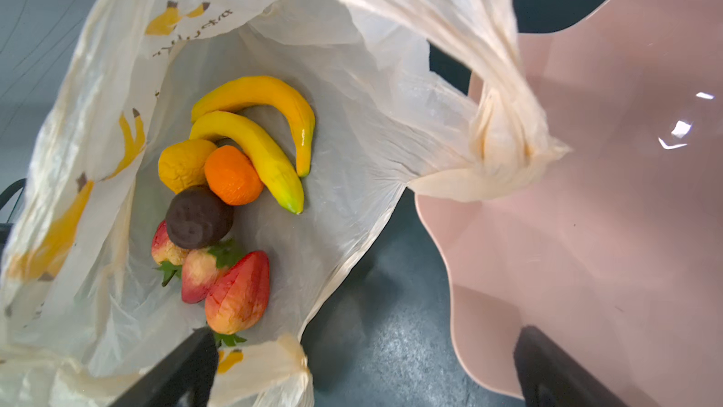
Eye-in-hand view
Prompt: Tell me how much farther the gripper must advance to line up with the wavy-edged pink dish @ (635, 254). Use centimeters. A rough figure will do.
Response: 9

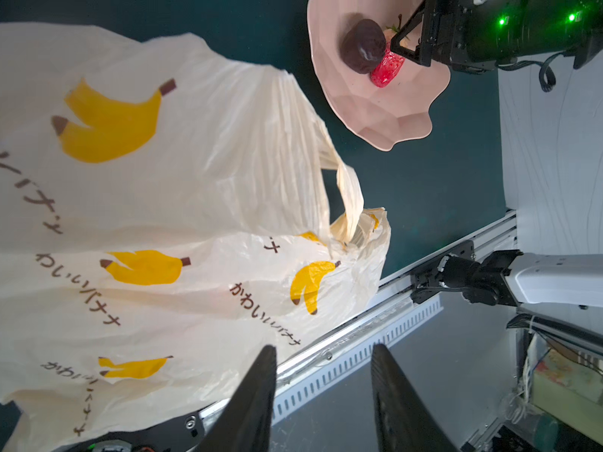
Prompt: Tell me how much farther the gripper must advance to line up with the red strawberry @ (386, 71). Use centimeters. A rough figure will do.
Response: 36

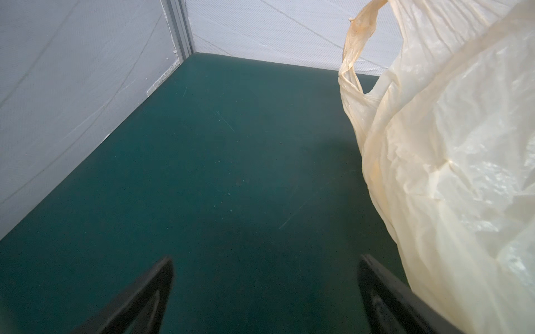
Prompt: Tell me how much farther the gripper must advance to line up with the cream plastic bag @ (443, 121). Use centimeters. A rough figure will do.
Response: 3

